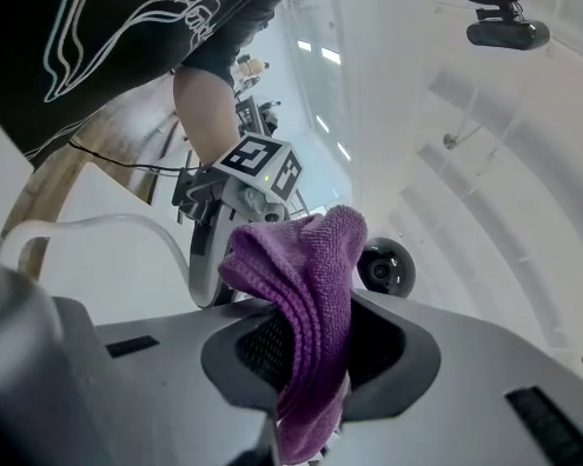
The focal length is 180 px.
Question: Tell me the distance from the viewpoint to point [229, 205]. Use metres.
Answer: 0.17

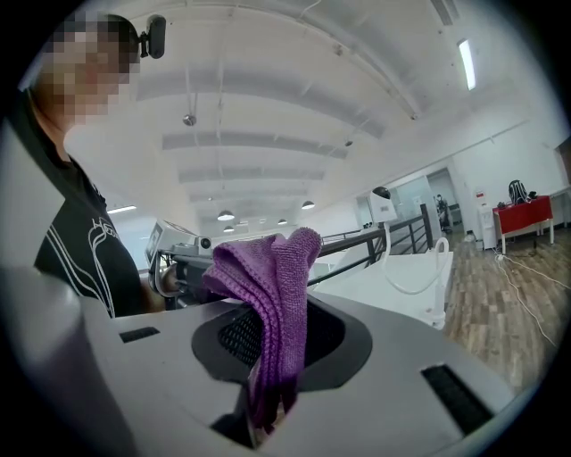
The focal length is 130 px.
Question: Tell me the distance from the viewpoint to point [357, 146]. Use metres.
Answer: 4.10

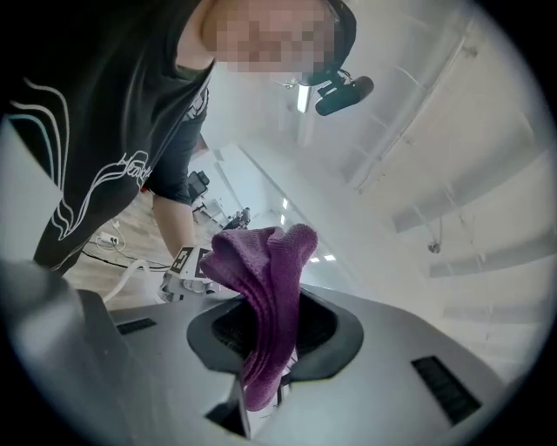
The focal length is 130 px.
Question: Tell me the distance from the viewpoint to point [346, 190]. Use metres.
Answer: 2.67

